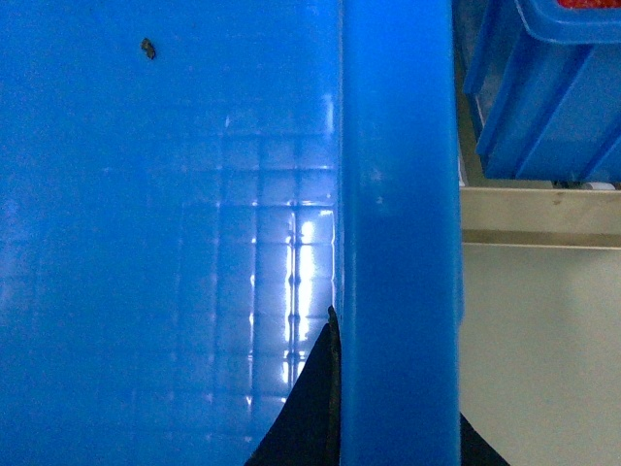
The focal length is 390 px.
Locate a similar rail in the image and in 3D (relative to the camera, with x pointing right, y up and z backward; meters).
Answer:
(539,218), at (0.226, 0.022, -0.395)

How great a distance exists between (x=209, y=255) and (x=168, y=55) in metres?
0.132

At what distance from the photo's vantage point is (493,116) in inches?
13.53

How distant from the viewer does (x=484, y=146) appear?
1.227ft

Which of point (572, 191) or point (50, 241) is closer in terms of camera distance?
point (50, 241)

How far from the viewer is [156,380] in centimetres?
20.4

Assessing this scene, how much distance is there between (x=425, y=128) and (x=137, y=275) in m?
0.200

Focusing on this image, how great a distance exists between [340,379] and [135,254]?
187 millimetres

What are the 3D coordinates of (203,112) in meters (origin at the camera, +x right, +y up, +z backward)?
(-0.069, 0.078, -0.234)

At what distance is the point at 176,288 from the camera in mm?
214

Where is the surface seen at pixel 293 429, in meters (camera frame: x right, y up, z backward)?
(-0.004, -0.030, -0.062)

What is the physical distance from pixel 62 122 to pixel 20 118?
0.028 m

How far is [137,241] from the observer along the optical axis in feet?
0.729

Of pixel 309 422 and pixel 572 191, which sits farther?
pixel 572 191

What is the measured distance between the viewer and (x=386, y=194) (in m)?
0.063

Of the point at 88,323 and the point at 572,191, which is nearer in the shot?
the point at 88,323

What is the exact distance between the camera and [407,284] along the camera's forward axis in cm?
6.1

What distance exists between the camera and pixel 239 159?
225 millimetres
